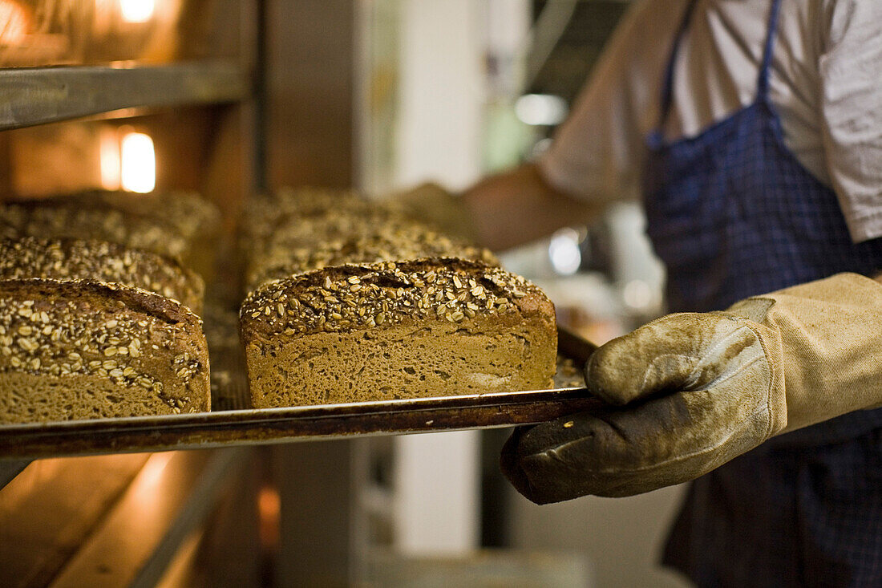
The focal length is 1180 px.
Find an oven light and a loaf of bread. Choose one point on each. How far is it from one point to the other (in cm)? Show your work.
Oven light: pixel (138, 163), depth ≈ 137.6 cm
Loaf of bread: pixel (396, 333), depth ≈ 88.4 cm
Offset in the image plane ≈ 36.8 cm
Depth offset = 137.6 - 88.4 = 49.2 cm
Total distance = sqrt(offset in the image plane^2 + depth offset^2) = sqrt(36.8^2 + 49.2^2) = 61.4 cm
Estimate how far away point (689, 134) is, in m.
1.151
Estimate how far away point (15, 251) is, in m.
0.934
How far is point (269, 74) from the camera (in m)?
1.478
